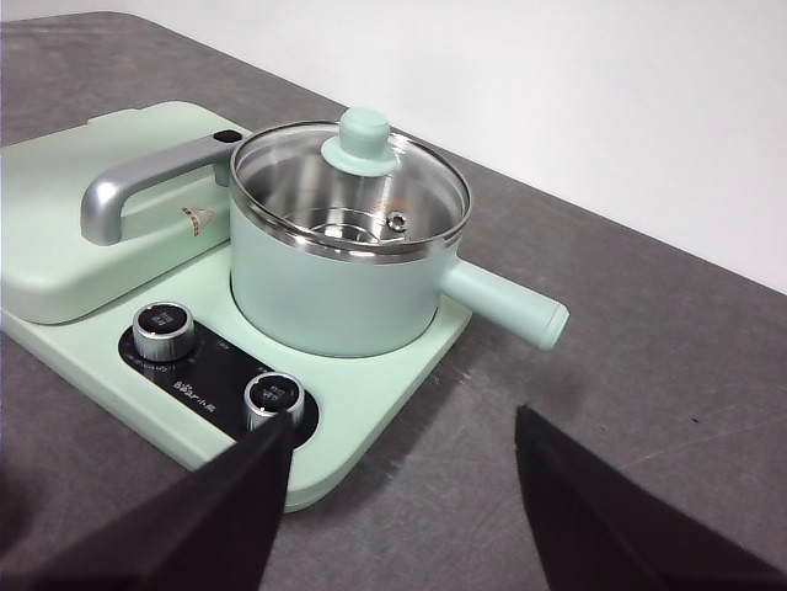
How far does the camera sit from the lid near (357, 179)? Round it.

That's 38 centimeters.

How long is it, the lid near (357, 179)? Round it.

15 centimeters end to end.

